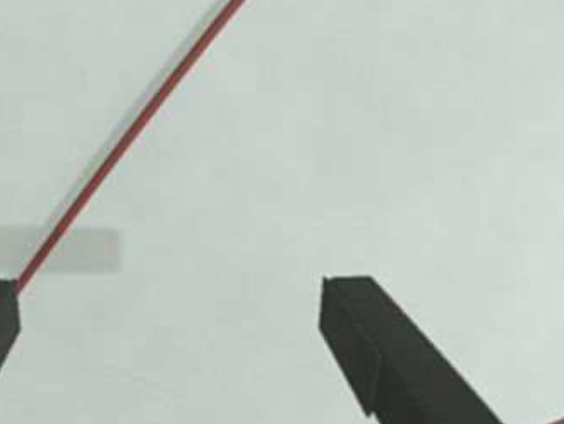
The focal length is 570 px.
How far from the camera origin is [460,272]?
0.600ft

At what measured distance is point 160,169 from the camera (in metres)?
0.15

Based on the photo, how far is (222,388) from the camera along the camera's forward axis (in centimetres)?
18.0

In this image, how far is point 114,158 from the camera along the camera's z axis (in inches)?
5.86

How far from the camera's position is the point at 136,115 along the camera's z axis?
150 mm

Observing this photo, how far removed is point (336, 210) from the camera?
0.552 feet

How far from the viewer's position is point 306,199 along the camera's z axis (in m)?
0.17
